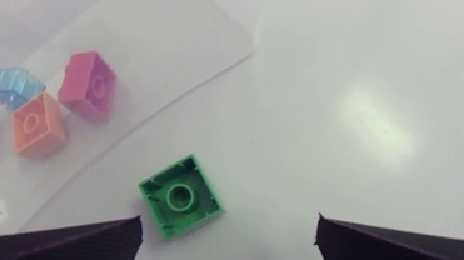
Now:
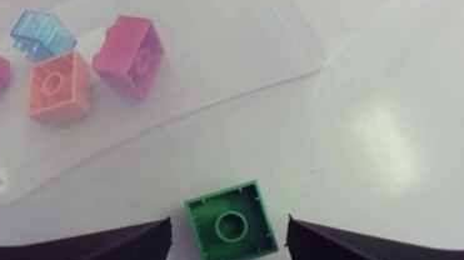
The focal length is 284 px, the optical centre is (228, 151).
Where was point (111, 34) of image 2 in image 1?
[68, 71]
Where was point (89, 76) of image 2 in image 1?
[60, 111]
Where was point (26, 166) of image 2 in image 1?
[24, 199]
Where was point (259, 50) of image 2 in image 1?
[195, 53]
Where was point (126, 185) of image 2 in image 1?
[107, 193]
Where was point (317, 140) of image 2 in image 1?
[260, 115]
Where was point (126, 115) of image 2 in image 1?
[96, 135]
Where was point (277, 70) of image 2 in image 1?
[213, 66]
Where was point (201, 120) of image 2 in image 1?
[157, 124]
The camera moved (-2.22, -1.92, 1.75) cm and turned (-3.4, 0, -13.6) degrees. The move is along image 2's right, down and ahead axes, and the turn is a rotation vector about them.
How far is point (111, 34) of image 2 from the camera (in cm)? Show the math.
In image 1: (68, 71)
Lens distortion: too large to triangulate
Depth by eye ≈ 11.8 cm
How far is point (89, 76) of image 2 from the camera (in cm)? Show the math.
In image 1: (60, 111)
Lens distortion: too large to triangulate
Depth by eye ≈ 14.3 cm
